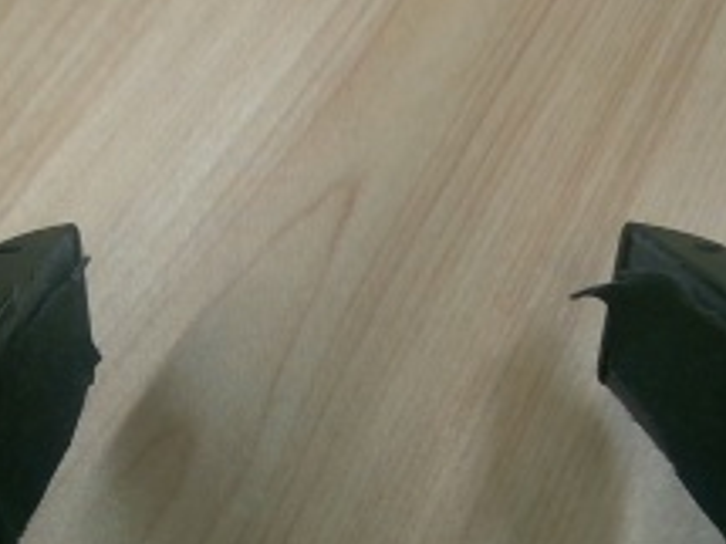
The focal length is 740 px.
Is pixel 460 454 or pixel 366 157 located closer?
pixel 460 454

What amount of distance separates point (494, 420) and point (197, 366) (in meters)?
0.04

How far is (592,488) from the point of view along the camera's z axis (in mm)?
106

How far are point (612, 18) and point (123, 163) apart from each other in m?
0.09

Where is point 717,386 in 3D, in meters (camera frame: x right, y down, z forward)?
(0.036, 0.012, 0.079)

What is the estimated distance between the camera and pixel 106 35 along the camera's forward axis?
0.14 meters

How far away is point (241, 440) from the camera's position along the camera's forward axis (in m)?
0.11

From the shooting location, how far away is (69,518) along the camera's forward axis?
3.99 inches

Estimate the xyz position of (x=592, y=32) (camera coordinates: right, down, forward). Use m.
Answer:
(0.042, -0.044, 0.140)

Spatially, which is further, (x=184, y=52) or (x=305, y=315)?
(x=184, y=52)

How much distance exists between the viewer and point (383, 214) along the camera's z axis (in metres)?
0.12

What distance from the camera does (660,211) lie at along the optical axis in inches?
4.92

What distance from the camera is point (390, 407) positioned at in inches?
4.33

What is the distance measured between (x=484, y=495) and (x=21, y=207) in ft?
0.29

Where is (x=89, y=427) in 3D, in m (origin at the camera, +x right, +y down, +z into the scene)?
(-0.041, 0.023, 0.107)

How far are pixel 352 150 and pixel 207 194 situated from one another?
0.086 ft

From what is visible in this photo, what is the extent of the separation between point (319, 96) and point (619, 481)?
80mm

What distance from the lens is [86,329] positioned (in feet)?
0.32

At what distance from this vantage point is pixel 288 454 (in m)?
0.11

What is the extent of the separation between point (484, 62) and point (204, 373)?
0.248ft
